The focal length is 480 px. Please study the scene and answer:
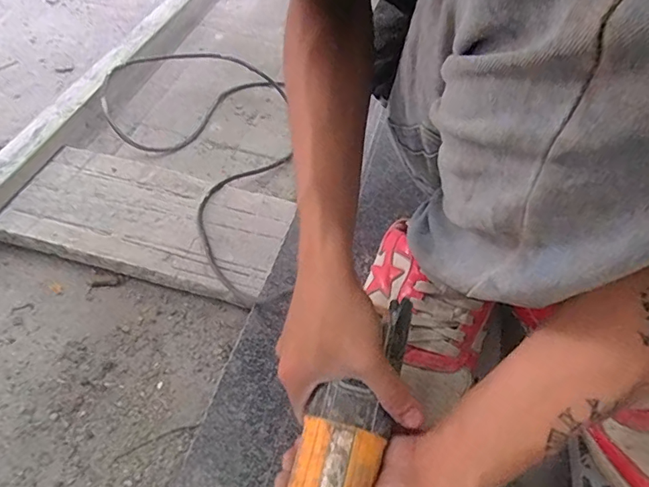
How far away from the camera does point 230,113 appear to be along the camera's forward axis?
0.736 metres

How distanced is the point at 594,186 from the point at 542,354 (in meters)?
0.154

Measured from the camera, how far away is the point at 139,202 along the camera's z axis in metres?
0.567

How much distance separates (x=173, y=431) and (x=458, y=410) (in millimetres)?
265

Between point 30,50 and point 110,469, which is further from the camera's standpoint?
point 30,50

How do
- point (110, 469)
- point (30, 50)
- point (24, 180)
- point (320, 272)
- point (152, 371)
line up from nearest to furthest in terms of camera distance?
point (320, 272) < point (110, 469) < point (152, 371) < point (24, 180) < point (30, 50)

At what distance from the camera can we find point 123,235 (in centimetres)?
53.3

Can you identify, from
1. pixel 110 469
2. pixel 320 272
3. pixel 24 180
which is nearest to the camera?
pixel 320 272

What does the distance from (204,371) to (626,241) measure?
39.9 centimetres

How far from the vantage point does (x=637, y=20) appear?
114 mm

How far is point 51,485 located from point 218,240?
277 mm

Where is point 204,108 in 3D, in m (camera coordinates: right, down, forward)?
(-0.186, -0.209, 0.737)

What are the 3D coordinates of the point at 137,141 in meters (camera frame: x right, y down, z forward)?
(-0.268, -0.145, 0.680)

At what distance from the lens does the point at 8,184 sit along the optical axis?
539 mm

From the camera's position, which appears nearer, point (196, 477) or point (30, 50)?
point (196, 477)

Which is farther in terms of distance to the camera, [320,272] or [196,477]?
[196,477]

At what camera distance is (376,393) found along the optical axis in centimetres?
31.0

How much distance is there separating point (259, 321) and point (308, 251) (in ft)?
0.544

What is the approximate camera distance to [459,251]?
0.331 metres

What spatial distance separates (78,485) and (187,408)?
0.106 meters

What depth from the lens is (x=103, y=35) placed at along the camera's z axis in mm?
844

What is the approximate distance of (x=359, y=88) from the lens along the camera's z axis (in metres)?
0.377

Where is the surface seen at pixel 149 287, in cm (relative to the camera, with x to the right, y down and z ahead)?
(-19.6, 4.9, 53.3)
